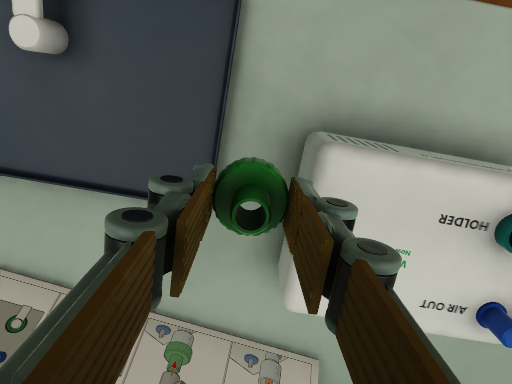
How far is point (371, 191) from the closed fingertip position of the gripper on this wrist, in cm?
13.3

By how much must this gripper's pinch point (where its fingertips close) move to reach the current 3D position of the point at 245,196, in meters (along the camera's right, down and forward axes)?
(-0.002, -0.007, -0.013)

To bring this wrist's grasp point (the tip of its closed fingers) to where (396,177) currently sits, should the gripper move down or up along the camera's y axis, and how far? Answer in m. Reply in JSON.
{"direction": "up", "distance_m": 0.021}

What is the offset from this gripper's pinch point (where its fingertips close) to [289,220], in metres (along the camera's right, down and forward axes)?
(0.022, 0.007, 0.006)

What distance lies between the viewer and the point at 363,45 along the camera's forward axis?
34.2 centimetres

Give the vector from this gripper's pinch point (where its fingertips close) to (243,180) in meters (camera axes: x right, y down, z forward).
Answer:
(-0.004, -0.016, 0.008)

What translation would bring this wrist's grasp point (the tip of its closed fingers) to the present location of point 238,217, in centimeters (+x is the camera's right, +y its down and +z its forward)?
(-0.7, 0.4, 0.0)

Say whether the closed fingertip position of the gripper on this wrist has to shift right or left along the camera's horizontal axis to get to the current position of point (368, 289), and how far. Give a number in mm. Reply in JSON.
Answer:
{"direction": "right", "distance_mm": 36}

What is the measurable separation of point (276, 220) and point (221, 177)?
41mm

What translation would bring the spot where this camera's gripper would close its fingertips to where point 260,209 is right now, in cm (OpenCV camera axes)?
(0.6, 0.1, 1.6)

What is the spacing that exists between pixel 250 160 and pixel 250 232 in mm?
45

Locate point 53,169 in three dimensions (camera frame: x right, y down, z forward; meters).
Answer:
(-0.208, -0.023, 0.373)

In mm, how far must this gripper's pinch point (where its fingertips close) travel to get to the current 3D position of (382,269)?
93

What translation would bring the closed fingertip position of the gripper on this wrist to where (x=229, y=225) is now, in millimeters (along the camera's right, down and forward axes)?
(-13, 10, 16)

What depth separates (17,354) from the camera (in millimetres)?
73

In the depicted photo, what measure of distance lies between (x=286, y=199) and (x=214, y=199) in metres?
0.04

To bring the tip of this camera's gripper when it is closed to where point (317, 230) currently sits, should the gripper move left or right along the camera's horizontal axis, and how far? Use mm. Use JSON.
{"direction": "right", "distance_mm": 27}

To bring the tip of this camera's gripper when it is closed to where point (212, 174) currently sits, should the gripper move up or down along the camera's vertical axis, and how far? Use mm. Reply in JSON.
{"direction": "up", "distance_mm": 19}

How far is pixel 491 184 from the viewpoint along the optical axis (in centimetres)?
29.0

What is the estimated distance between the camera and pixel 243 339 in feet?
1.41
